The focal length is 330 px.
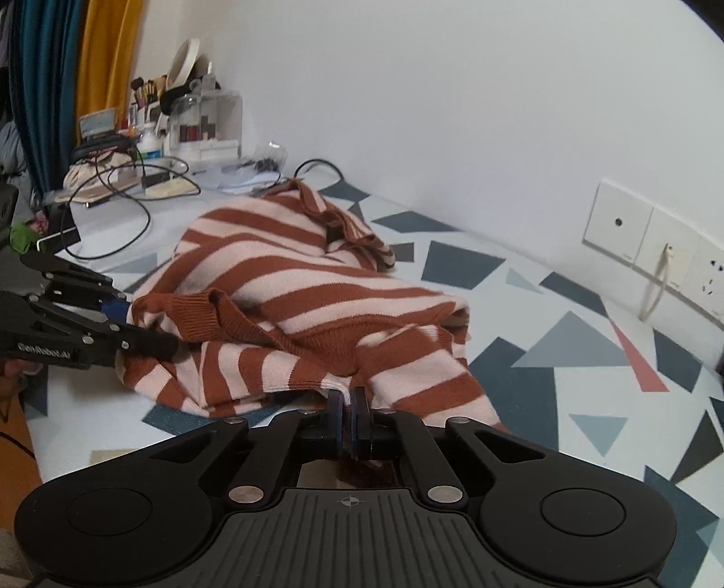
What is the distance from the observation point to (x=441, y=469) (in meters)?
0.065

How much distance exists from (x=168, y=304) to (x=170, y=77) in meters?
1.146

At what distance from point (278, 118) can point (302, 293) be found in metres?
0.742

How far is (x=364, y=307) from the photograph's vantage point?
0.678 ft

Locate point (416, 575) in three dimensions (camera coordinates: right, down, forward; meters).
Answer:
(0.010, 0.037, 0.037)

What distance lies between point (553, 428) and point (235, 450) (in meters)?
0.227

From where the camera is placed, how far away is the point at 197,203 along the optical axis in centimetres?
55.6

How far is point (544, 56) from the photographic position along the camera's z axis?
1.021ft

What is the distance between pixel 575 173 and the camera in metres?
0.364

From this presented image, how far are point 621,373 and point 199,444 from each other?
14.30 inches

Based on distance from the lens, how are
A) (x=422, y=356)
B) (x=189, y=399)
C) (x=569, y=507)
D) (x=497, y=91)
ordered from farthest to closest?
(x=497, y=91)
(x=189, y=399)
(x=422, y=356)
(x=569, y=507)

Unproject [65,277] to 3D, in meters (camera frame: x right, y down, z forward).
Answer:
(-0.211, -0.028, 0.188)

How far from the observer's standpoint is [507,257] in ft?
1.478

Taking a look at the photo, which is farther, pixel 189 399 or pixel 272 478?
pixel 189 399

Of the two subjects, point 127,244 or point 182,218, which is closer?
point 127,244

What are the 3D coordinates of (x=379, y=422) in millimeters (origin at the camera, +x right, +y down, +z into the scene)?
(10, 34, 101)

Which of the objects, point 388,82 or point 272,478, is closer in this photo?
point 272,478

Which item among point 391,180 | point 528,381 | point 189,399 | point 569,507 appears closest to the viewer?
point 569,507

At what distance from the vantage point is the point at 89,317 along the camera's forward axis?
170 millimetres

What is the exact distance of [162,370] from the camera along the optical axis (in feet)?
0.665

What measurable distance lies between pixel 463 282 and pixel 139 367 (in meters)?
0.338

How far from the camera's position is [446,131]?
485mm

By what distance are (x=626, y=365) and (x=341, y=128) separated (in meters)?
0.653
